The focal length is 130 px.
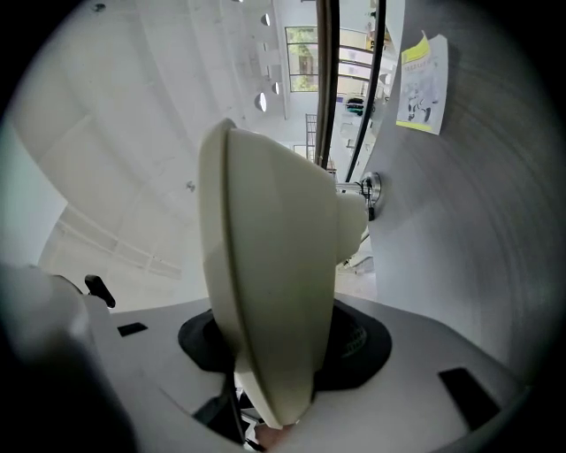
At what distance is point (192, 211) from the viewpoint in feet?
9.342

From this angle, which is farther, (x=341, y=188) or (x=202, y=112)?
(x=202, y=112)

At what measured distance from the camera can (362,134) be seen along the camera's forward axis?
21.85 inches

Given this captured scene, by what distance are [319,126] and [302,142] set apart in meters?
5.199

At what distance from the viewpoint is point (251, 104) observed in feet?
14.215

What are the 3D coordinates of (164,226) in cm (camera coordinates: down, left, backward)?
(1.5, 235.3, -207.0)

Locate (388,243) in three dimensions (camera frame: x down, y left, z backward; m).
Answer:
(0.070, -0.390, -0.424)

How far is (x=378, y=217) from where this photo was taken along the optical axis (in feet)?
1.658

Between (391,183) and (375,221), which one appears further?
(375,221)

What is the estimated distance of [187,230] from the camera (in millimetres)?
2707

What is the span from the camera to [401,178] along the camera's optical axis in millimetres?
352

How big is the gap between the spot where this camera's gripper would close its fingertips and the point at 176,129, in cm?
364.9

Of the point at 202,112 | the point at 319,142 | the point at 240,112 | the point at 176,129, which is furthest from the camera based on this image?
the point at 240,112

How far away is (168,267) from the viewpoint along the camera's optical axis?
193.9 cm

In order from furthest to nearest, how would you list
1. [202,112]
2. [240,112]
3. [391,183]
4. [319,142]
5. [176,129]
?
[240,112], [202,112], [176,129], [319,142], [391,183]

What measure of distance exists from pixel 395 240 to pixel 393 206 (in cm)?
12.1

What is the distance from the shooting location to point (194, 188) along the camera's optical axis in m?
1.952

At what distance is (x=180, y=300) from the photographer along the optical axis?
80.08 inches

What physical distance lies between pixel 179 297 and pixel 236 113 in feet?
18.376

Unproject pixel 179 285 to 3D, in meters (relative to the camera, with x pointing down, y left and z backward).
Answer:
(1.212, 2.130, -2.132)

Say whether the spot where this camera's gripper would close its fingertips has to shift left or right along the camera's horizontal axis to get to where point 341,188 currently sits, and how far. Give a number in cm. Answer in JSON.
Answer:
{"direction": "right", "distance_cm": 27.0}

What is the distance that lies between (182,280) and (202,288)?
1.504 ft

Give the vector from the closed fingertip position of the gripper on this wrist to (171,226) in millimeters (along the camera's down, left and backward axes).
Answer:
(-19, 2326, -2139)

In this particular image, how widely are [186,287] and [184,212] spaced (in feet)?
5.348

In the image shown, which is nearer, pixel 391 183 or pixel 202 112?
pixel 391 183

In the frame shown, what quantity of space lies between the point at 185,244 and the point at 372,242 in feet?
10.941
